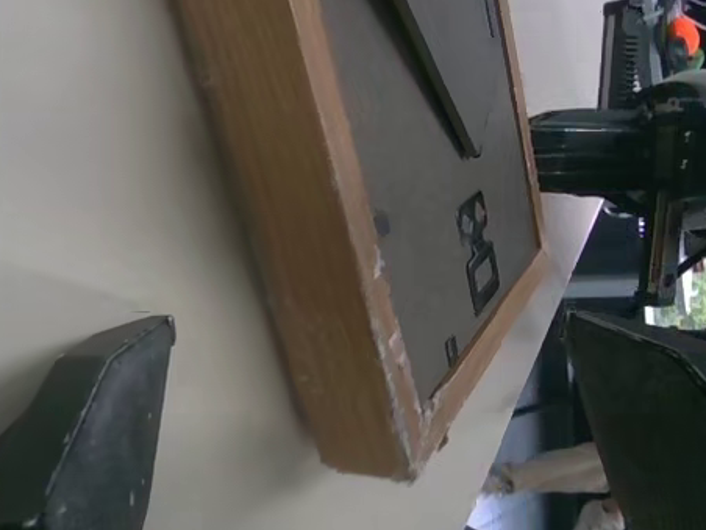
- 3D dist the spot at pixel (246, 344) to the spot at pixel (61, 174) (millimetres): 46
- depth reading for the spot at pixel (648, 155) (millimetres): 249
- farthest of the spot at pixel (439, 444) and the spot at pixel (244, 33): spot at pixel (439, 444)
